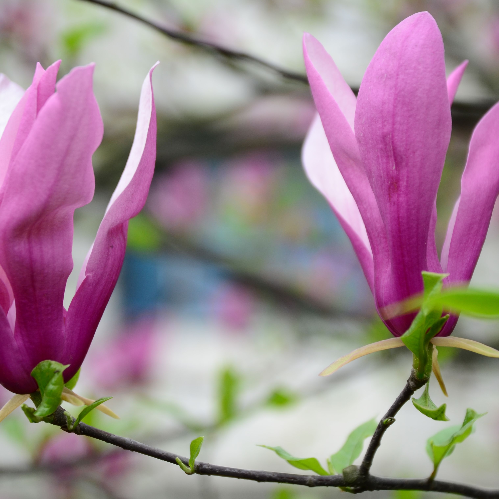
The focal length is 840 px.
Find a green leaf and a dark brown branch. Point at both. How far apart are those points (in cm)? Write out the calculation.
Green leaf: at (426, 324), depth ≈ 22.2 cm
Dark brown branch: at (389, 420), depth ≈ 23.5 cm
Difference across the image ≈ 2.9 cm
Depth difference = 23.5 − 22.2 = 1.3 cm
Distance = √(difference across the image² + depth difference²) = √(2.9² + 1.3²) = 3.2 cm
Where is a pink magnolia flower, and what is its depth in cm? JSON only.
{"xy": [30, 215], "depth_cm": 21.7}
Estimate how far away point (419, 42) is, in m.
0.214
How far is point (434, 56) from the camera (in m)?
0.213
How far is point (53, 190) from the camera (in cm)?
21.4
